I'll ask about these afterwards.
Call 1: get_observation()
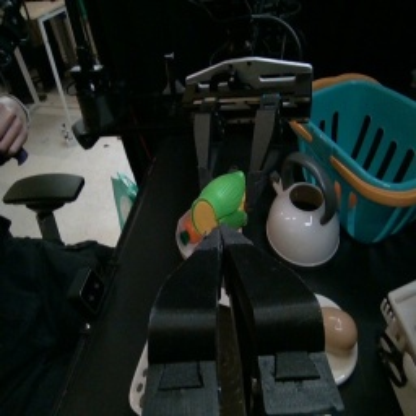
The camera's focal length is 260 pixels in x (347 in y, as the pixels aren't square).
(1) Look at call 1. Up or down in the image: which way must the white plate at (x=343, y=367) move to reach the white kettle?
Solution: up
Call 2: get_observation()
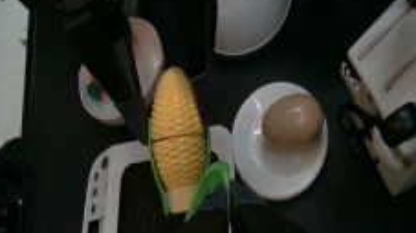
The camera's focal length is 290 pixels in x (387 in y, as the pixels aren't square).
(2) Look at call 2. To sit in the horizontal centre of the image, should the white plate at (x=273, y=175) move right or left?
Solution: left
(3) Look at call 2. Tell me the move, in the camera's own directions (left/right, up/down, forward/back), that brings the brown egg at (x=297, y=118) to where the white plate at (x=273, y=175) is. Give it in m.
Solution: 0.017 metres left, 0.039 metres down, 0.023 metres forward
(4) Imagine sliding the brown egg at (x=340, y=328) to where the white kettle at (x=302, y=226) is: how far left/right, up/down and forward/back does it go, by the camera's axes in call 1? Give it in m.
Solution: 0.016 metres left, 0.089 metres up, 0.081 metres forward
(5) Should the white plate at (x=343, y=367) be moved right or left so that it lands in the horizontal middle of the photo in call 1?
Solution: left
